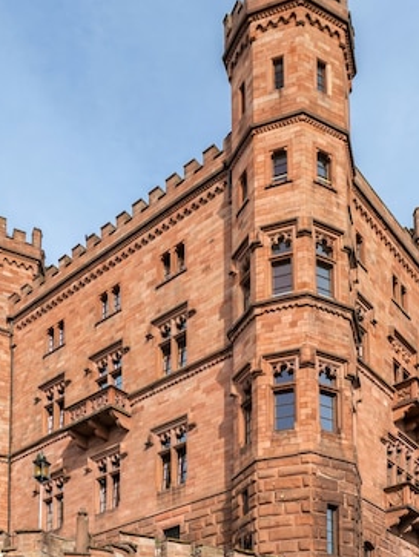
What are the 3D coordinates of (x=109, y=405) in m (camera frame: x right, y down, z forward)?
(-3.60, 4.60, 42.00)

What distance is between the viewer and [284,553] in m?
32.3

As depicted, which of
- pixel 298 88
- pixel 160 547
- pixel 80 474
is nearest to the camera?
pixel 160 547

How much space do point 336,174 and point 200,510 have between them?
11.7 metres

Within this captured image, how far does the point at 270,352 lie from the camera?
34677mm

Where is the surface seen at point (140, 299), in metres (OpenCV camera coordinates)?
(-2.61, 0.81, 44.02)

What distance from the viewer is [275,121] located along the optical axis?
37578mm

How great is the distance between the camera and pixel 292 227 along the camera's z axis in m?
36.1

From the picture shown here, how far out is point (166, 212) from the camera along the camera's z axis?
4374 centimetres

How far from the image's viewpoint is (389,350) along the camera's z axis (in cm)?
4333

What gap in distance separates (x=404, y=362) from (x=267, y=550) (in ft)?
47.6

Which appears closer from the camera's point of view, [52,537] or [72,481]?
[52,537]

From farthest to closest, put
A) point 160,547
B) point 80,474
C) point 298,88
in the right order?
1. point 80,474
2. point 298,88
3. point 160,547

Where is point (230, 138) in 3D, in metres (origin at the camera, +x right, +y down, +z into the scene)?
(0.75, -4.87, 40.76)

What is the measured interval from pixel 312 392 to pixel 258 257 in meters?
4.90

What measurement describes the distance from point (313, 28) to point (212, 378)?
1205cm

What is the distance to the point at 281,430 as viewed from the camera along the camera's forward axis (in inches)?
1334

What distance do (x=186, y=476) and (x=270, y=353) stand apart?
252 inches

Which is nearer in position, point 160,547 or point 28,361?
point 160,547

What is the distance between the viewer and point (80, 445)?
4470cm

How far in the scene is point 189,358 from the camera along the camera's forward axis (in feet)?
131

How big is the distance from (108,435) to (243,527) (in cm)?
1070

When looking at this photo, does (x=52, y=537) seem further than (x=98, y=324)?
No
